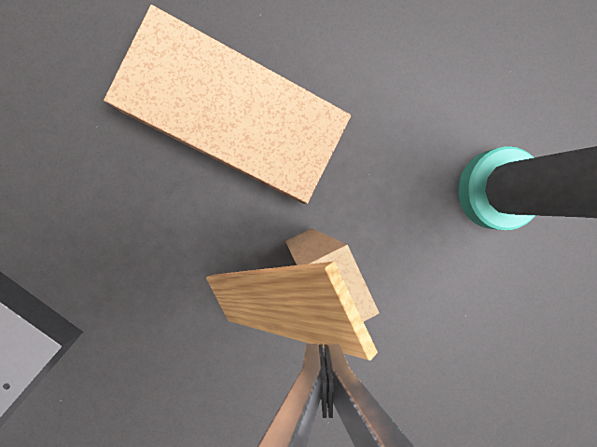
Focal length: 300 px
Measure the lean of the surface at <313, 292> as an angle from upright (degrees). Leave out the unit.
30
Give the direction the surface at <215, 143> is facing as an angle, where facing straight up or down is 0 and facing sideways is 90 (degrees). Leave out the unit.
0
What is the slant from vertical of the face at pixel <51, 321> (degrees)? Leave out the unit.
0
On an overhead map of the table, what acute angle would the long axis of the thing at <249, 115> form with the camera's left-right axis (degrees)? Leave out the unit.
27
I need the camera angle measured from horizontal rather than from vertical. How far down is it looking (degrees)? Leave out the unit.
84
